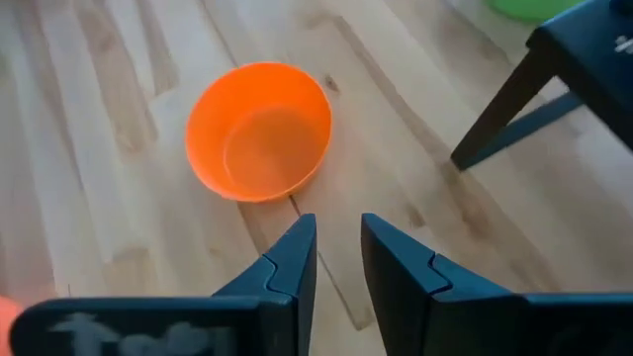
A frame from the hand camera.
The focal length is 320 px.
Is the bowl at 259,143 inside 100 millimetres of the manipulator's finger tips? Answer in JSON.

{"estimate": false}

